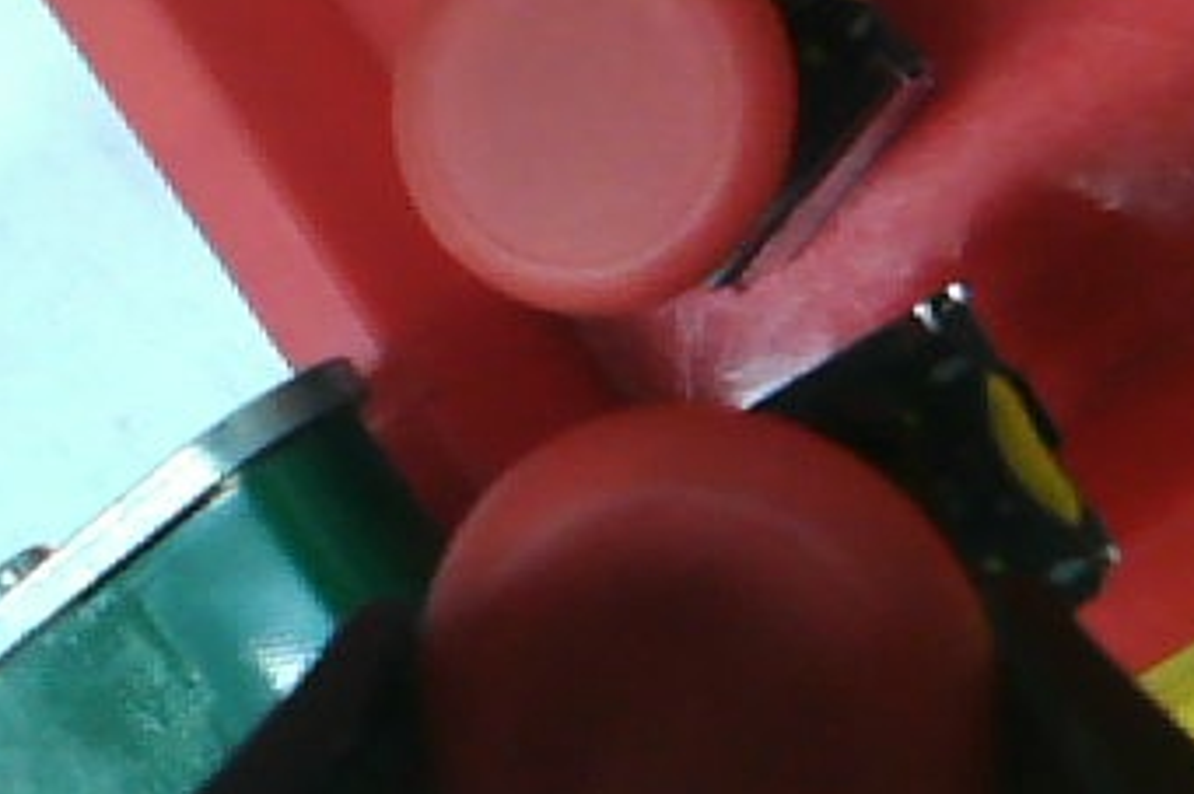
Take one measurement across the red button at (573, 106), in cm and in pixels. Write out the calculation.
Actual size ~ 3.8 cm
Endpoints: (393, 106), (793, 106)
Size in the image = 793 - 393 = 400 px
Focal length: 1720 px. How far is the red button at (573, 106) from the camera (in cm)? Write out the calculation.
Distance from the camera = focal length * actual size / size in the image = 1720 * 3.8 / 400 = 16.3 cm
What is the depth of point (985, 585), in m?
0.114
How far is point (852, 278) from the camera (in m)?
0.228
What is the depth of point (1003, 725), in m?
0.100
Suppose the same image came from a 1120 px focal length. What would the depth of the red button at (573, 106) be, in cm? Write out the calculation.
Distance from the camera = focal length * actual size / size in the image = 1120 * 3.8 / 400 = 10.6 cm
